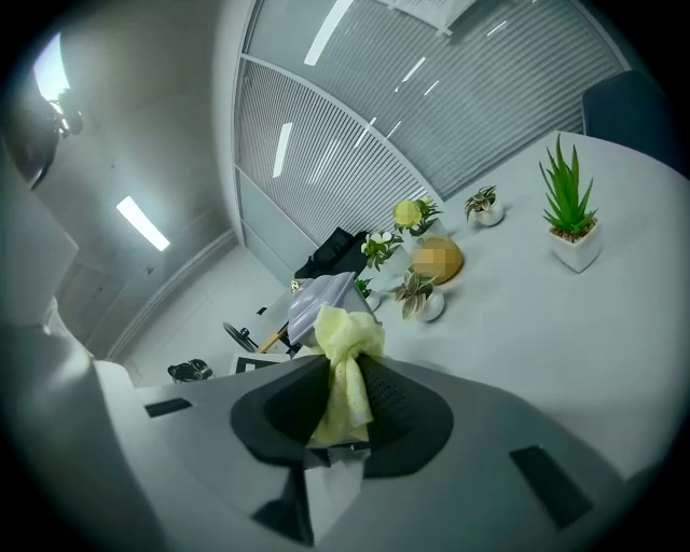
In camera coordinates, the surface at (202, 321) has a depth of 266cm.
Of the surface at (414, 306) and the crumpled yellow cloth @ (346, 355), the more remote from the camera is the surface at (414, 306).
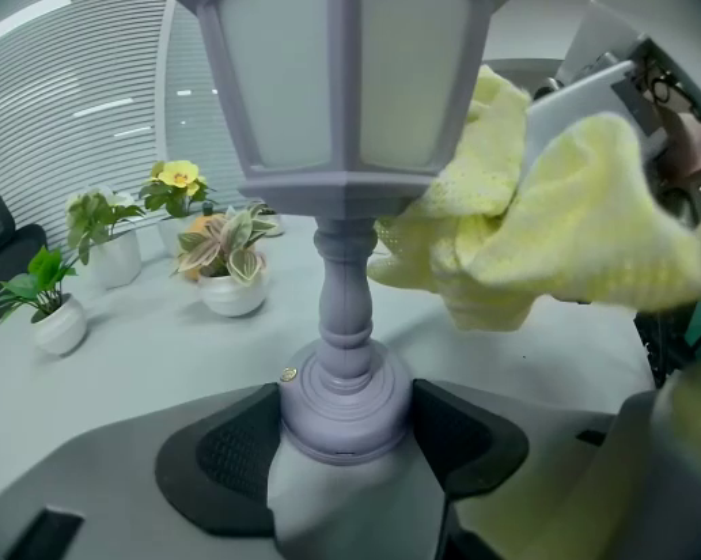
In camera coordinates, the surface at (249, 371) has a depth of 12cm.
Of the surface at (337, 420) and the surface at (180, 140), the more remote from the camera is the surface at (180, 140).
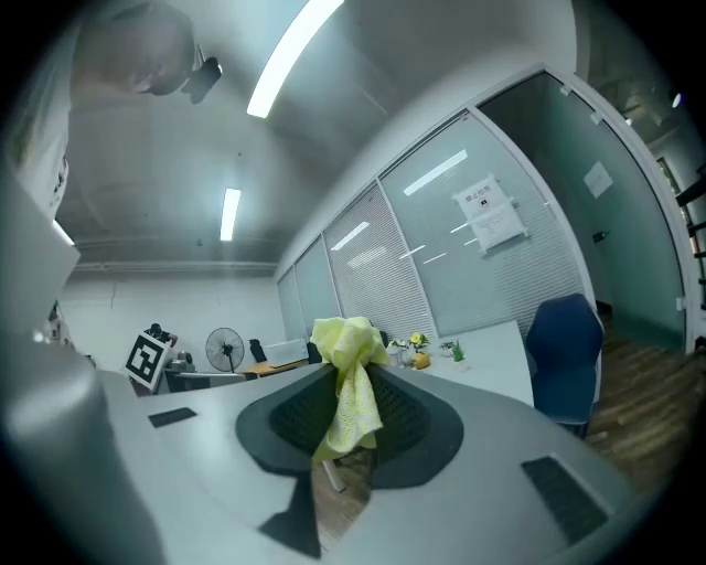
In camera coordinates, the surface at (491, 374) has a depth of 42cm.
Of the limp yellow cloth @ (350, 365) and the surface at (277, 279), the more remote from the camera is the surface at (277, 279).
